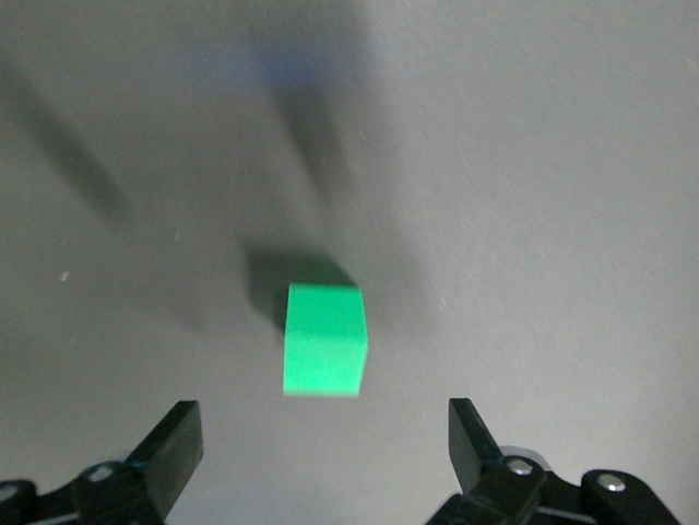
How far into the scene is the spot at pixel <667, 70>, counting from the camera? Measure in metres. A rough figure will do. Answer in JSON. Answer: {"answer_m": 0.16}
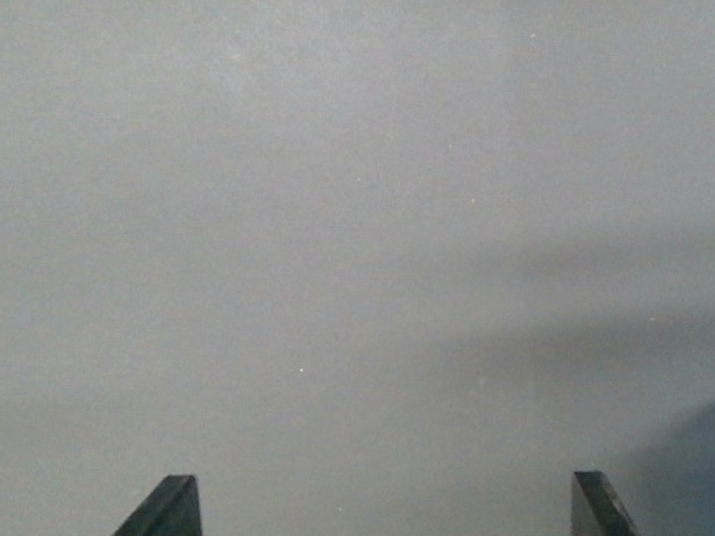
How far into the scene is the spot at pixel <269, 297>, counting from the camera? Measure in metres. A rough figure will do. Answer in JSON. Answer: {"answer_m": 0.56}
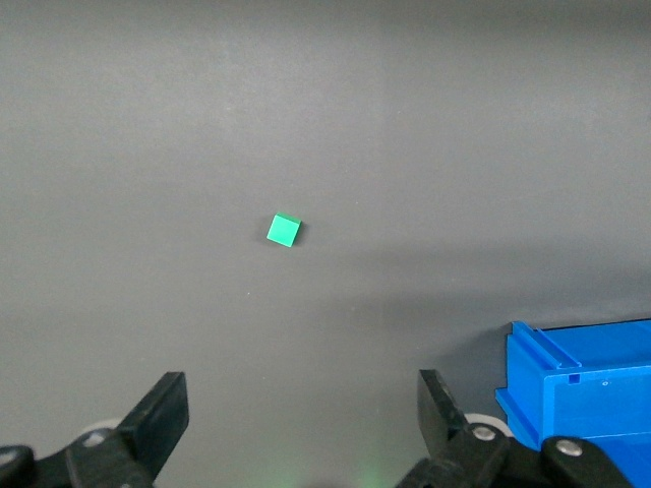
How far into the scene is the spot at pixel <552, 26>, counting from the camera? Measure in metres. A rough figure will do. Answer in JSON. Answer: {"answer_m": 0.51}
